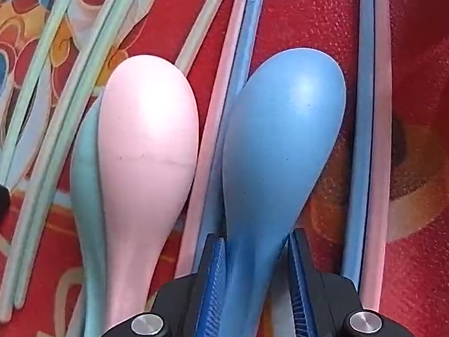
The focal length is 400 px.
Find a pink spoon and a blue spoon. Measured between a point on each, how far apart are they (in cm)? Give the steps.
Pink spoon: pixel (149, 112), depth ≈ 12.6 cm
Blue spoon: pixel (287, 115), depth ≈ 10.7 cm
Difference across the image ≈ 4.2 cm
Depth difference = 12.6 - 10.7 = 1.9 cm
Total distance = √(difference across the image² + depth difference²) = √(4.2² + 1.9²) = 4.6 cm
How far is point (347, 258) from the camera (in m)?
0.119
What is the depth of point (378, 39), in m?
0.128
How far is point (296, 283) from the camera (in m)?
0.100
